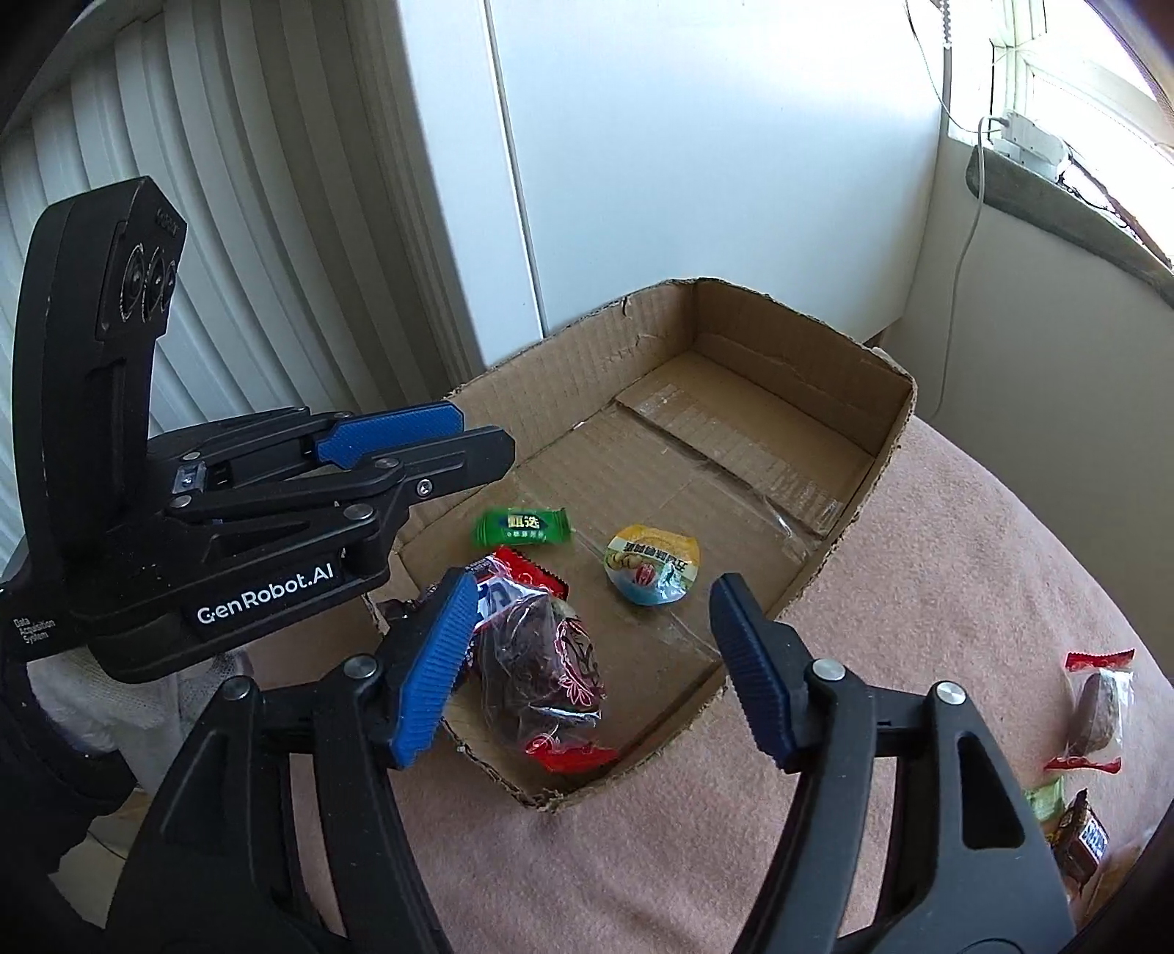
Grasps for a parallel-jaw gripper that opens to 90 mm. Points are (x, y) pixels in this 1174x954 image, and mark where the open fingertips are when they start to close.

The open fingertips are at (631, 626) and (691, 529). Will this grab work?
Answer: Yes

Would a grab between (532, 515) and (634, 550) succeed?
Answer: No

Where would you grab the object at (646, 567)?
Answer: [[583, 567], [721, 575]]

